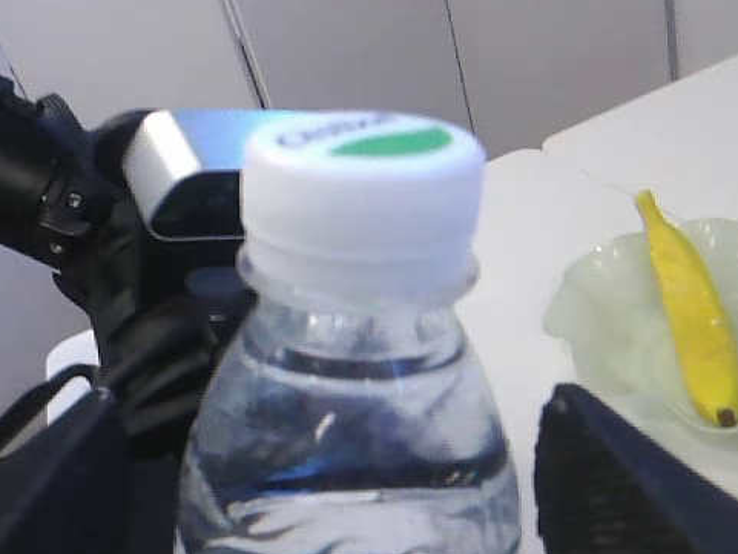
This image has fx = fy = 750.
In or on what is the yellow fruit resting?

In a pale dish.

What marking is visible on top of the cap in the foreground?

The top of the cap bears a green shape and some dark lettering.

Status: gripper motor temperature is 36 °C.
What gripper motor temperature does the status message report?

36 °C.

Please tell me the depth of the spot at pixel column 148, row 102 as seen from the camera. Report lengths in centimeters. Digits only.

144.4

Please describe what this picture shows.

A clear plastic bottle with a white cap stands close to the camera between dark gripper fingers, with a black robotic arm to the left and a banana in a pale green dish on a white table to the right.

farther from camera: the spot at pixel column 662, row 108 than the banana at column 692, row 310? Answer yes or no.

yes

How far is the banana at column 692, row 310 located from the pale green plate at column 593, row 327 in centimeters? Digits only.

7.1

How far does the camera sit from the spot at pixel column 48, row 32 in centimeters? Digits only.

133.6

